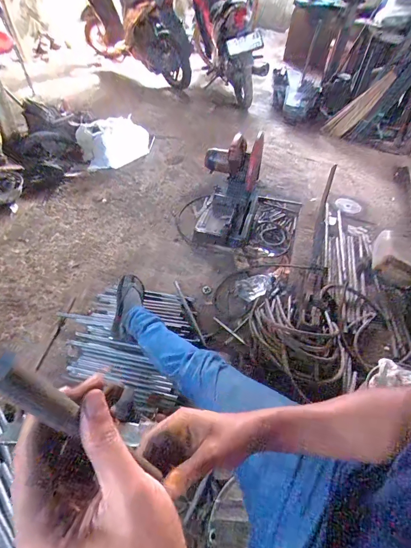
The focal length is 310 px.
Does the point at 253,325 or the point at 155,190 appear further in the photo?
the point at 155,190

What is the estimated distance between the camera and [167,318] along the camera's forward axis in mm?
1115

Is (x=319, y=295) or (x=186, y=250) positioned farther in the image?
(x=186, y=250)

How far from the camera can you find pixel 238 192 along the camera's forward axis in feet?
5.23

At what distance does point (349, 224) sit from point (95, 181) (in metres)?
1.48

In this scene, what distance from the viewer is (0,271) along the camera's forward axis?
128.0 cm

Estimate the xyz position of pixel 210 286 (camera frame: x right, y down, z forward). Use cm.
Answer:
(2.2, 5.4, 127.9)

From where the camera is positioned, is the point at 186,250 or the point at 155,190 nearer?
the point at 186,250

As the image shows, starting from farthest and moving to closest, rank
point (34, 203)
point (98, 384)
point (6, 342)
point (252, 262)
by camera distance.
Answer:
point (34, 203), point (252, 262), point (6, 342), point (98, 384)

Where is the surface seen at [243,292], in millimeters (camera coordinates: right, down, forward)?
(156, 76, 1264)

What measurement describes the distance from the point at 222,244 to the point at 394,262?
2.513 ft

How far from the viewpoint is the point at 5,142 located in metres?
1.90

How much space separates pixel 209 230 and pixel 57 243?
717 millimetres

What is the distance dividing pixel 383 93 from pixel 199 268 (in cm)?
207.5

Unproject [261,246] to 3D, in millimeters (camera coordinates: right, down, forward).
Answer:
(270, -134, 1493)

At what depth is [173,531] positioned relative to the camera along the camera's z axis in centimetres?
17.3

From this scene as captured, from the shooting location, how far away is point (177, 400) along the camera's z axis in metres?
0.93

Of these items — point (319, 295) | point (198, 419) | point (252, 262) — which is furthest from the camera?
point (252, 262)

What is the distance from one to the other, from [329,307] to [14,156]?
6.685 ft

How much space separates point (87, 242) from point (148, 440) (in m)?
1.30

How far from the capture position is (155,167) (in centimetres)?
198.0

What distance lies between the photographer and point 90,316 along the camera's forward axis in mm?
1138

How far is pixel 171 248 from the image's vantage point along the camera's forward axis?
141.7 centimetres
